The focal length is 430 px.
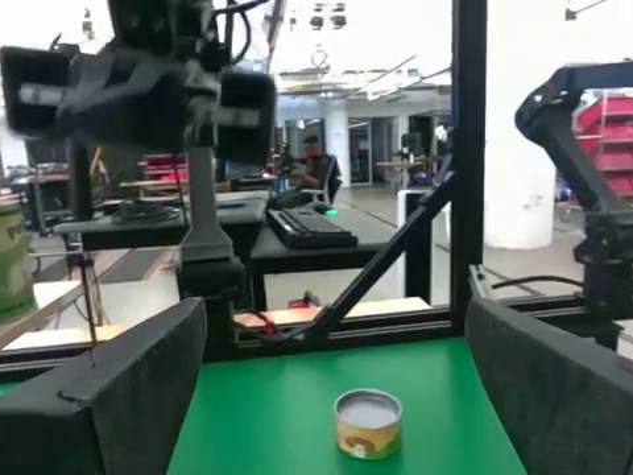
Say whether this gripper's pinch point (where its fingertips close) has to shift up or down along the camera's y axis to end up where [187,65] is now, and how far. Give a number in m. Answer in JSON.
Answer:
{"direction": "up", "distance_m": 0.136}

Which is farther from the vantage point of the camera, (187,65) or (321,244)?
(321,244)

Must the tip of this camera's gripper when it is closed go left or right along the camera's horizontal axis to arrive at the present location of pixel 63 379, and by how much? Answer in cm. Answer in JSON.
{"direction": "left", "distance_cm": 4.4}

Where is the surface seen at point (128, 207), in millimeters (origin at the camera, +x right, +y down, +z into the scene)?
(-428, -67, 953)

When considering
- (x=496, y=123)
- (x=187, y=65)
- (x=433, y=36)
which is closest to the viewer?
(x=187, y=65)

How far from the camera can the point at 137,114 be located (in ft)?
0.832

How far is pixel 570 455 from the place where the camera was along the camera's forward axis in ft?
0.240

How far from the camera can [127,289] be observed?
324.2 cm

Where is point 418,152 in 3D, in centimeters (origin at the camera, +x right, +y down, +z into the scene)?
(111.7, -93.4, 475.4)

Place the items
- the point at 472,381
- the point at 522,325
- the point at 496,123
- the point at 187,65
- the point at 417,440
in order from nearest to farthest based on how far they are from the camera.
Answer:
the point at 522,325, the point at 187,65, the point at 417,440, the point at 472,381, the point at 496,123

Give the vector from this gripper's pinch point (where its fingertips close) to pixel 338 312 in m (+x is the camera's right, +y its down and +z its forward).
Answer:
(0.023, 0.082, 0.477)

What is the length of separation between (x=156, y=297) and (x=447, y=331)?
279.7 cm

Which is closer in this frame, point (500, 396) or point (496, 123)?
point (500, 396)

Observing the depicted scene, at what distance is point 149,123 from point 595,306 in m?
0.674

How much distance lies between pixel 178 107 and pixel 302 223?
789 millimetres

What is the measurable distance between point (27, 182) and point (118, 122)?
534.5cm

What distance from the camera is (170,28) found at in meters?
0.282

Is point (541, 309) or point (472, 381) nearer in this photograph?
point (472, 381)

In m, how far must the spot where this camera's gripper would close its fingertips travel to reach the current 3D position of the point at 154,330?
0.046

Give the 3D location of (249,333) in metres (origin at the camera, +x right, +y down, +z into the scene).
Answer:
(-0.095, 0.136, 0.602)

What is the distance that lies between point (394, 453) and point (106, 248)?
767 millimetres

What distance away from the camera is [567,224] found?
4512 millimetres

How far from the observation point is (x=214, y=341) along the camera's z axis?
0.564 m

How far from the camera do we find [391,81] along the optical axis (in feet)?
15.486

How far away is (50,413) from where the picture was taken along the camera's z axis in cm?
5.1

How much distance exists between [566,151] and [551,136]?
32 mm

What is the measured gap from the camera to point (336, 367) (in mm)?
541
